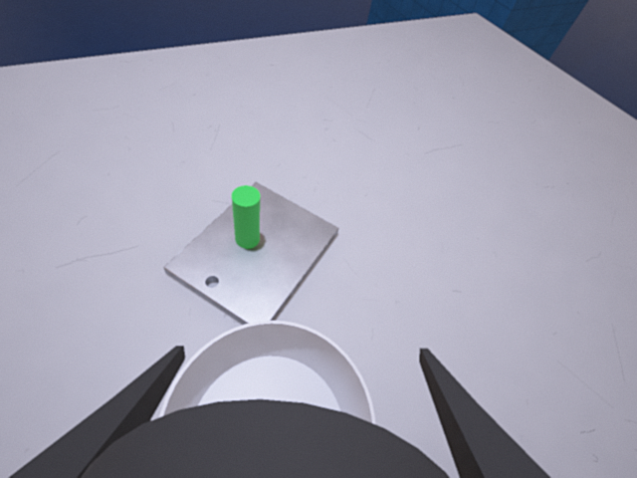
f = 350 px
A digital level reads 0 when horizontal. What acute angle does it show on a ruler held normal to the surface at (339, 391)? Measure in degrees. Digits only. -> 17
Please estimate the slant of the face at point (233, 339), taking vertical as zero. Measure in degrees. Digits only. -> 3
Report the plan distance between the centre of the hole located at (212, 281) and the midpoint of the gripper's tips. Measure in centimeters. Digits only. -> 11
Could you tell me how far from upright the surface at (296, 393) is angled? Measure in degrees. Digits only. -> 90
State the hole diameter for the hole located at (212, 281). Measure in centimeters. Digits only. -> 1
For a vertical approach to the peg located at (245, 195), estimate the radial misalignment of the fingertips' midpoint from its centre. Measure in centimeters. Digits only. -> 14
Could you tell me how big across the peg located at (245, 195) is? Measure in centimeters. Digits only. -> 2
